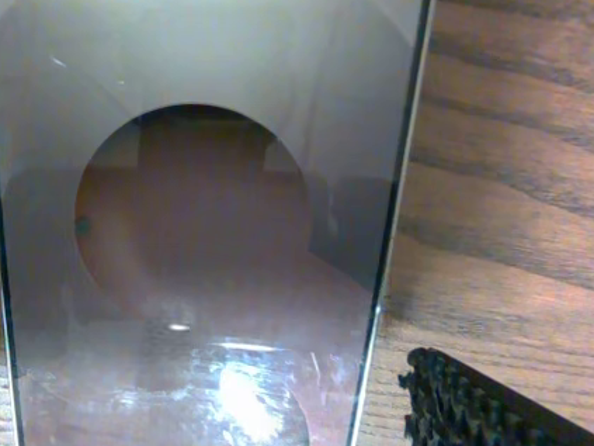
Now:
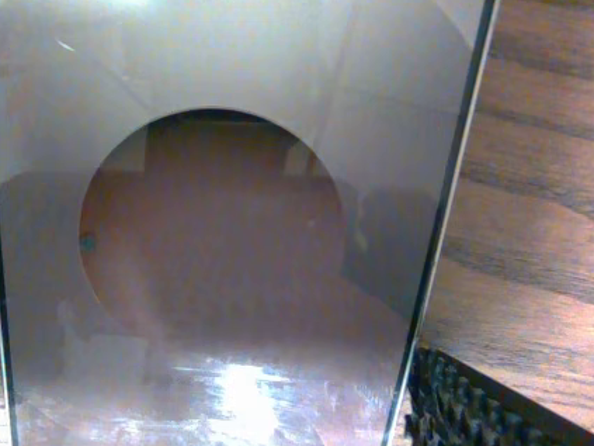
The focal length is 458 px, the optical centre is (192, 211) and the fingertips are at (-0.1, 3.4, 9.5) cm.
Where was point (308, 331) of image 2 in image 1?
[282, 305]
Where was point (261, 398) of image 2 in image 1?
[243, 367]
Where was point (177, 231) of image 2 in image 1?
[163, 215]
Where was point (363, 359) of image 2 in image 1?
[331, 327]
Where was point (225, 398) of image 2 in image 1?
[210, 368]
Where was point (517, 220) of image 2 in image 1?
[466, 199]
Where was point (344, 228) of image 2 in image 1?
[311, 212]
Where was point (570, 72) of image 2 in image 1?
[504, 67]
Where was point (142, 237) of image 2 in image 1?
[134, 225]
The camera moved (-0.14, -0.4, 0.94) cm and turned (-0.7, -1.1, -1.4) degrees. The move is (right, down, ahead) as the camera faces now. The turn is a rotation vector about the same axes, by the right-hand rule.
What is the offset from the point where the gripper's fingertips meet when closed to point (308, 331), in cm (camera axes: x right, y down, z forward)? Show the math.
Same point in image 1: (282, 305)
Lens distortion: small
Corrected for the turn = (282, 305) rotated by (0.7, 1.1, 1.4) degrees = (289, 302)
Parallax in y = 302 − 331 = -29 px
Pixels from centre = 302 − 211 = 91 px
Depth = (focal length × move down − pixels from centre × move ahead) ÷ parallax = (458 × (-0.4) − 91 × 0.94) ÷ (-29) = (-183.2 − 85.54) ÷ (-29) = -268.74 ÷ (-29) = 9.3 cm
Right of the camera = (x − centre x) × depth ÷ focal length = (308 − 192) × 9.3 ÷ 458 = 2.4 cm
Down from the camera = (y − centre y) × depth ÷ focal length = (331 − 211) × 9.3 ÷ 458 = 2.4 cm
From the fingertips = (right, down, depth) − fingertips = (2.4, 2.4, 9.3) − (-0.1, 3.4, 9.5) = (2.5, -1.0, -0.2) cm
Is that point where the fingertips would close? maybe
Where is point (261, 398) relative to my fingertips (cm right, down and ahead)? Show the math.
Same point in image 1: (243, 367)
Lens distortion: small
Corrected for the turn = (243, 367) rotated by (0.7, 1.1, 1.4) degrees = (248, 362)
Parallax in y = 362 − 398 = -36 px
Pixels from centre = 362 − 211 = 151 px
Depth = (focal length × move down − pixels from centre × move ahead) ÷ parallax = (458 × (-0.4) − 151 × 0.94) ÷ (-36) = (-183.2 − 141.94) ÷ (-36) = -325.14 ÷ (-36) = 9.0 cm
Right of the camera = (x − centre x) × depth ÷ focal length = (261 − 192) × 9.0 ÷ 458 = 1.4 cm
Down from the camera = (y − centre y) × depth ÷ focal length = (398 − 211) × 9.0 ÷ 458 = 3.7 cm
From the fingertips = (right, down, depth) − fingertips = (1.4, 3.7, 9.0) − (-0.1, 3.4, 9.5) = (1.5, 0.3, -0.5) cm
Is that point where the fingertips would close? yes
